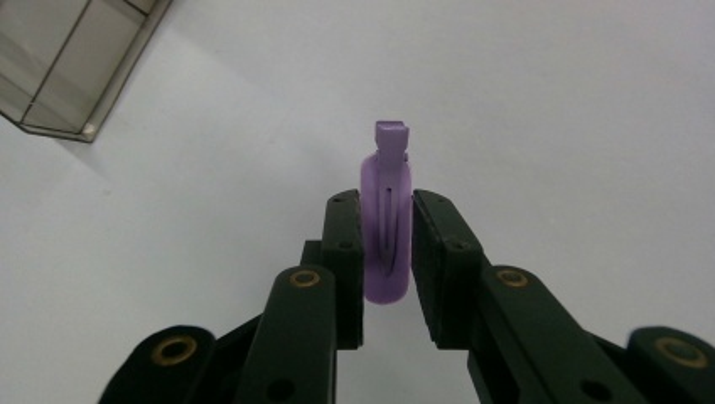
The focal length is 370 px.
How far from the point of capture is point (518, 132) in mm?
151

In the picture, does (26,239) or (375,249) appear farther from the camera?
(26,239)

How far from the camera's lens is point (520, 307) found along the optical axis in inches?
2.51

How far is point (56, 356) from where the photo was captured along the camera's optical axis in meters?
0.173

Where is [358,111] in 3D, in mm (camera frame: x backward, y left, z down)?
(-158, -1, -39)

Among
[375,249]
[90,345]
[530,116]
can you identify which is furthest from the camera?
[90,345]

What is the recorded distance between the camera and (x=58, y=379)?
0.567ft

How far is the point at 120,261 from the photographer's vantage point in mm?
170

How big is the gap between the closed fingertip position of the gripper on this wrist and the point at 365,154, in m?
0.053

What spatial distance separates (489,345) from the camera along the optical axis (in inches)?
2.74

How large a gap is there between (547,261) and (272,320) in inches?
5.07

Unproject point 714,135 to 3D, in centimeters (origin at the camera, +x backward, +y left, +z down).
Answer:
(-14.4, -14.1, -2.6)

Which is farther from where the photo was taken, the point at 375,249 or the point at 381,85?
the point at 381,85

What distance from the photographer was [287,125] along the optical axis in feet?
0.530

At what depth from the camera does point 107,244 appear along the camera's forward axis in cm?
17.0

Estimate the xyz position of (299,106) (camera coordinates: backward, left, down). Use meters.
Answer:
(-0.161, 0.025, -0.042)

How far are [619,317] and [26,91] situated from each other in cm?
28.3

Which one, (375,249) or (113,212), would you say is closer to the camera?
(375,249)

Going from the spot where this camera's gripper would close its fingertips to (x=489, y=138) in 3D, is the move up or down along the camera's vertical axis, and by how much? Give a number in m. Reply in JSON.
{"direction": "up", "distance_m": 0.033}

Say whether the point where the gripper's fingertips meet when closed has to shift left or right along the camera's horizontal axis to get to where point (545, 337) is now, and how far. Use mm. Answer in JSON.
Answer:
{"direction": "right", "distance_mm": 20}

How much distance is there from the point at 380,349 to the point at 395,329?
11mm

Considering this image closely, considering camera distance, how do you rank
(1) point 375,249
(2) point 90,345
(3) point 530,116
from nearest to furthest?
(1) point 375,249 → (3) point 530,116 → (2) point 90,345

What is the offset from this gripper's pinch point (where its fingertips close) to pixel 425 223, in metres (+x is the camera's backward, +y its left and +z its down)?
(0.026, -0.007, -0.001)

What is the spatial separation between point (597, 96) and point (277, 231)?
0.476 ft

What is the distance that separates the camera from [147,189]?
16.8 cm

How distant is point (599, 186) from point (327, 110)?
117 millimetres

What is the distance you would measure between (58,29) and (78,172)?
6.8cm
